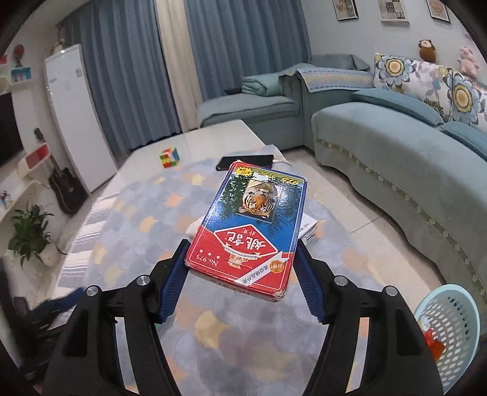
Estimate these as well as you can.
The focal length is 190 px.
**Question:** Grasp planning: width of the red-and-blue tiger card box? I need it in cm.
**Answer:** About 5.9 cm

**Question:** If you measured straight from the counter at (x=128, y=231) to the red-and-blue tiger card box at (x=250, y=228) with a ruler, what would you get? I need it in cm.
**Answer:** About 40.8 cm

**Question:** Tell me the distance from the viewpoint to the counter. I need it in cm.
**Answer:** About 39.3 cm

